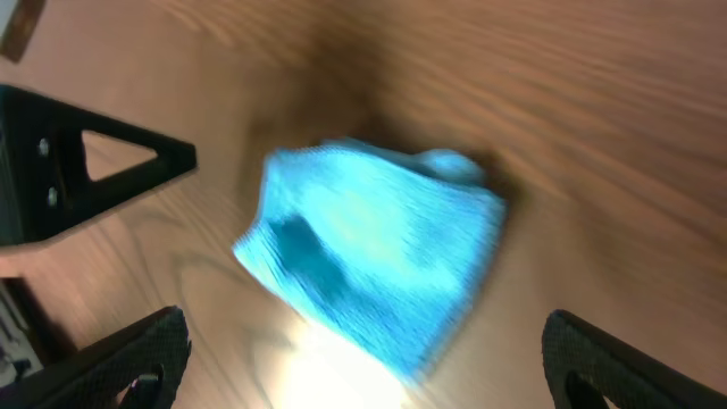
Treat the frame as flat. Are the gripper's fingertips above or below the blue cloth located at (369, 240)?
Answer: below
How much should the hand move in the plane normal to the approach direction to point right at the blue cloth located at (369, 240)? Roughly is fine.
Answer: right: 1 cm, down: 5 cm
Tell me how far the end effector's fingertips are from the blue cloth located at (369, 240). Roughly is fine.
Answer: 15 cm
